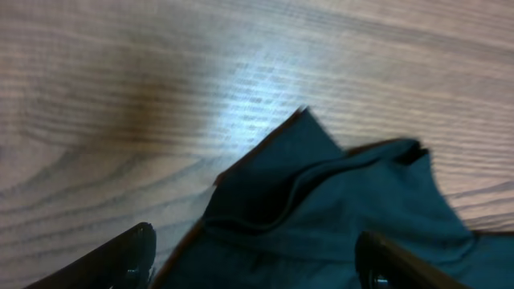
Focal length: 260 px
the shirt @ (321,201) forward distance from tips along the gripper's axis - 5.7 centimetres.
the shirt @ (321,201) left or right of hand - Right.
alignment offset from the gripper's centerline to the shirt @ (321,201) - 3.9 centimetres to the right; 2.9 centimetres down.
